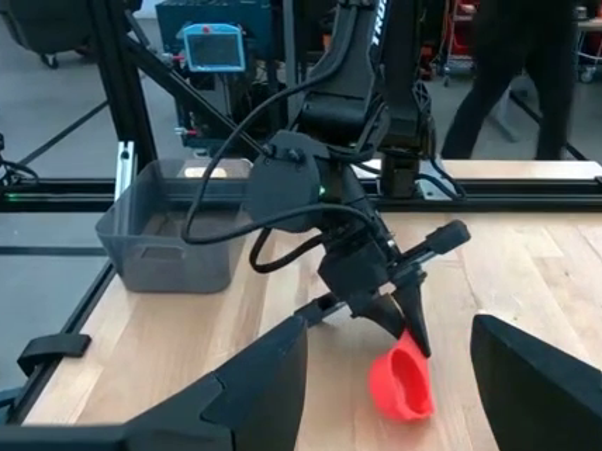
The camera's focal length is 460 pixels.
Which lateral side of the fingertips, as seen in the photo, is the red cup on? Right
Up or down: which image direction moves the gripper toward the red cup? Down
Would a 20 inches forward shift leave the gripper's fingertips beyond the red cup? Yep
